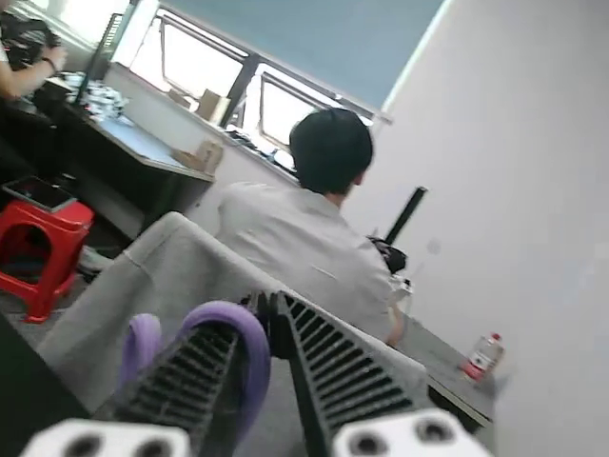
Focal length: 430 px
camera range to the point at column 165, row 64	2.8 meters.
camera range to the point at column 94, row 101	2.4 meters.
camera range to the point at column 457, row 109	2.0 meters.
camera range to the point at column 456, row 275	1.9 meters.
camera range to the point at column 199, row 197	2.6 meters.
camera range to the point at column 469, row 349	1.9 meters.
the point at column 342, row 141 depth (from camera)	1.0 meters.
